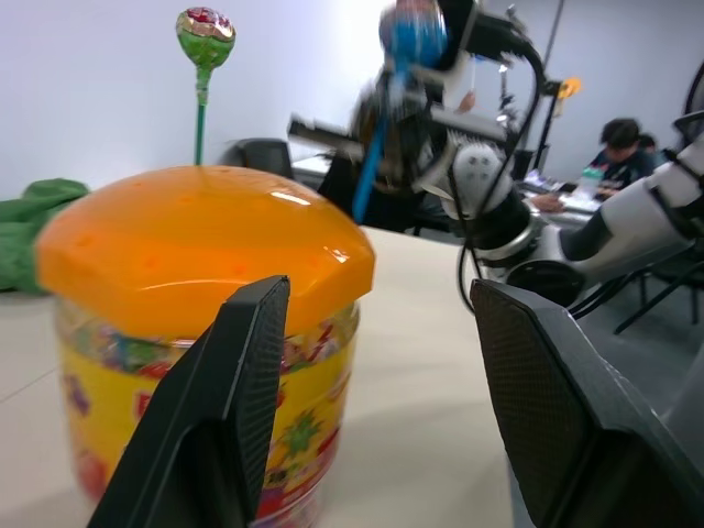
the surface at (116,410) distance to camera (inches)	6
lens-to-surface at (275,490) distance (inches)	7
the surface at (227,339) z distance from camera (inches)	3
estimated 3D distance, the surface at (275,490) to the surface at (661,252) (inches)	13
